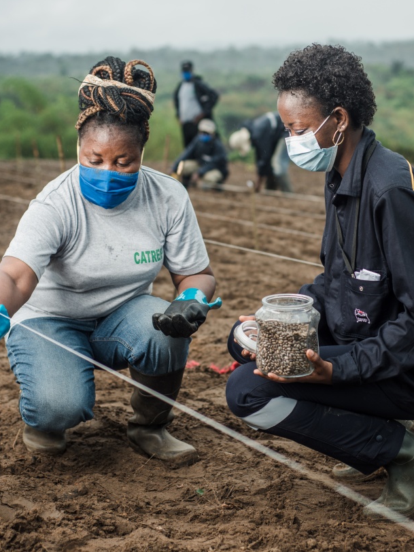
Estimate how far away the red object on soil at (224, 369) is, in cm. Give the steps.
Edges: (208, 368), (240, 364)
True size ≈ 17.2 cm
Size in the image = √((240 - 208)² + (368 - 364)²) = 32 px
Focal length ≈ 680 px
Depth = focal length × true size / size in the image = 680 × 17.2 / 32 = 365.5 cm
